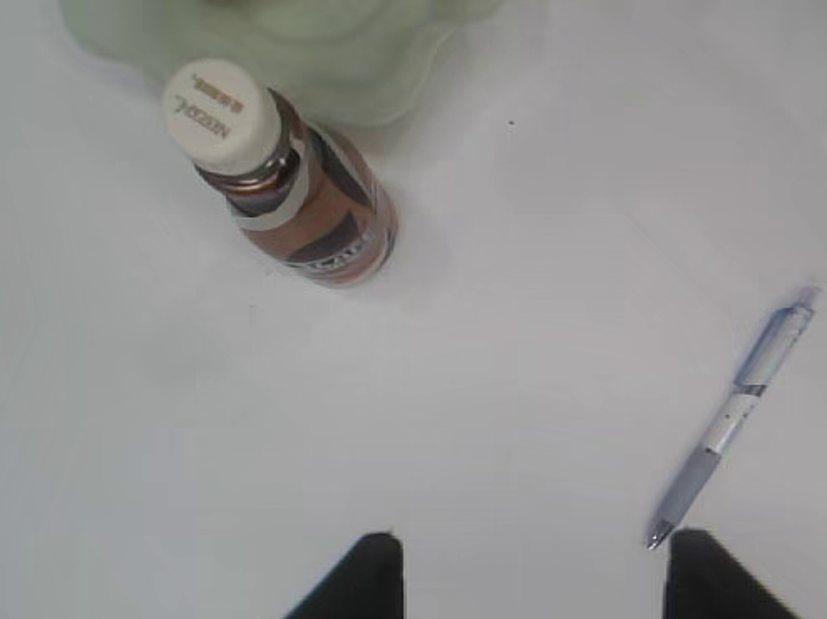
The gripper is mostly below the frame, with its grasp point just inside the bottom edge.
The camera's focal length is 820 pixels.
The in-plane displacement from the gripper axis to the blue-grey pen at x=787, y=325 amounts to 12.4 centimeters to the right and 4.7 centimeters down.
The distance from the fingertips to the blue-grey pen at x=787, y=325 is 30.8 centimeters.
